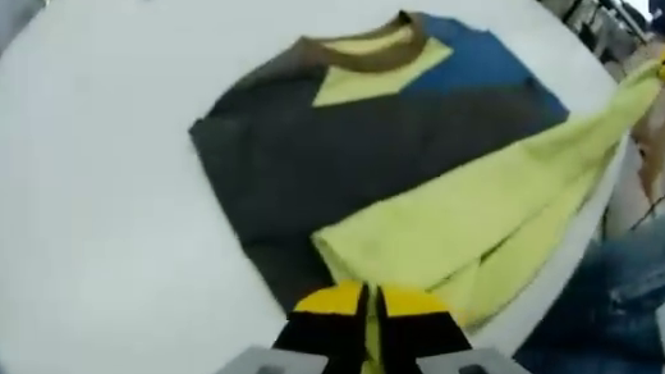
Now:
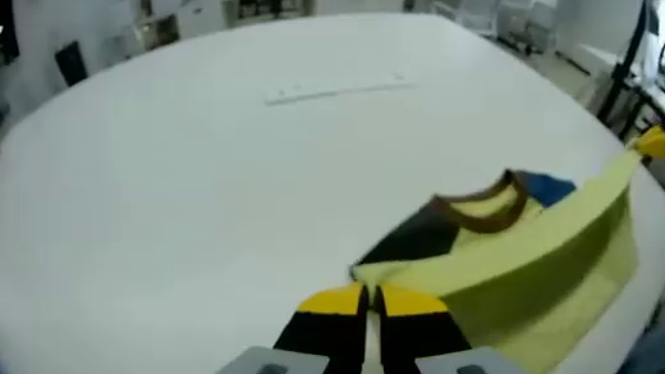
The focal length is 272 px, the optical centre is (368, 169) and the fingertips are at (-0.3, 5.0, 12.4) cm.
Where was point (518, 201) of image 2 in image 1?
[415, 40]
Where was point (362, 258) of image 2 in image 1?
[206, 113]
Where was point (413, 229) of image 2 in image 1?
[271, 75]
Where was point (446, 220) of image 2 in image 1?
[315, 61]
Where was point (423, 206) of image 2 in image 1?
[287, 49]
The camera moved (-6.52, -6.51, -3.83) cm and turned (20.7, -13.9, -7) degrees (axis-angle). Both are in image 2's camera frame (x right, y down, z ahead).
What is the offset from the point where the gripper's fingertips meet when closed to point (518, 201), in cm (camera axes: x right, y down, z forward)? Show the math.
Same point in image 1: (415, 40)
Lens distortion: too large to triangulate
Estimated depth ≈ 29.7 cm
Right of the camera ≈ 18.4 cm
Down from the camera ≈ 4.0 cm
Offset = (right, down, depth) - fingertips = (18.4, 4.0, 29.7) - (-0.3, 5.0, 12.4) = (18.7, -1.0, 17.3) cm
Between the fingers? no
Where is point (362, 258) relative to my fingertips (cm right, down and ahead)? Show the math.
Same point in image 1: (206, 113)
Lens distortion: too large to triangulate
Estimated depth ≈ 24.0 cm
Right of the camera ≈ -0.6 cm
Down from the camera ≈ 8.2 cm
Offset = (right, down, depth) - fingertips = (-0.6, 8.2, 24.0) - (-0.3, 5.0, 12.4) = (-0.3, 3.2, 11.6) cm
Between the fingers? no
